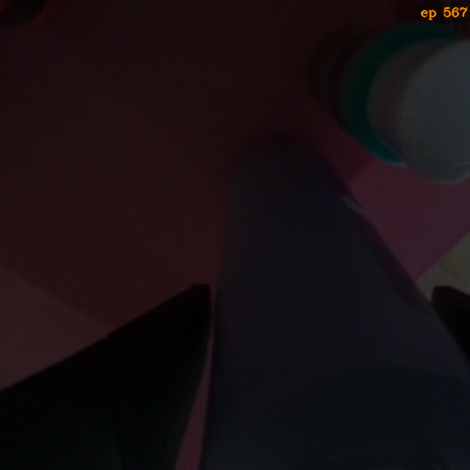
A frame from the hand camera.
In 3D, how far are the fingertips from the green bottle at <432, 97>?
Approximately 0.056 m

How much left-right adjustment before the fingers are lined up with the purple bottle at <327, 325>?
Left by 0.004 m

